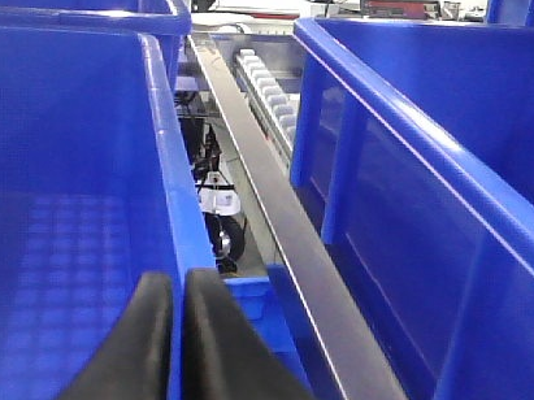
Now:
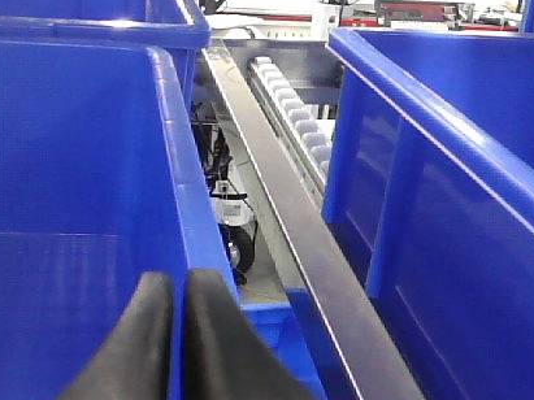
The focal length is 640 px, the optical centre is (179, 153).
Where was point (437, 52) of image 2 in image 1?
[388, 39]
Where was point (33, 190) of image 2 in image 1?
[39, 157]
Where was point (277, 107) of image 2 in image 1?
[258, 93]
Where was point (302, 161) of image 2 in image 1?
[278, 140]
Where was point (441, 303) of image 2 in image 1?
[377, 241]
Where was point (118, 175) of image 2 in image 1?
[112, 144]
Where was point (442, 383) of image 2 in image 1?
[378, 308]
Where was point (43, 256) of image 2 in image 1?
[48, 213]
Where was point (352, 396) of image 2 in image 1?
[300, 310]
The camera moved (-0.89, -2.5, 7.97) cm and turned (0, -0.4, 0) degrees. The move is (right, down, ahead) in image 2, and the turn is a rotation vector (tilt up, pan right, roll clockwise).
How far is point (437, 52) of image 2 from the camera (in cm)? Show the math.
Same point in image 1: (388, 39)
Lens distortion: small
With the camera's turn undone = (388, 39) rotated by (0, 0.4, 0) degrees = (393, 39)
Shift in x = 393 - 437 = -44 px
Pixels from centre = 393 - 179 = 214 px
Depth = (focal length * move right - pixels from centre * move ahead) / shift = (640 * (-0.89) - 214 * 7.97) / (-44) = (-569.6 - 1705.58) / (-44) = -2275.18 / (-44) = 51.7 cm
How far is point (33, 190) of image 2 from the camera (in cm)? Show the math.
Same point in image 1: (39, 157)
Lens distortion: small
With the camera's turn undone = (39, 157) rotated by (0, 0.4, 0) degrees = (44, 157)
Shift in y = 157 - 190 = -33 px
Pixels from centre = 157 - 153 = 4 px
Depth = (focal length * move down - pixels from centre * move ahead) / shift = (640 * (-2.5) - 4 * 7.97) / (-33) = (-1600 - 31.88) / (-33) = -1631.88 / (-33) = 49.5 cm
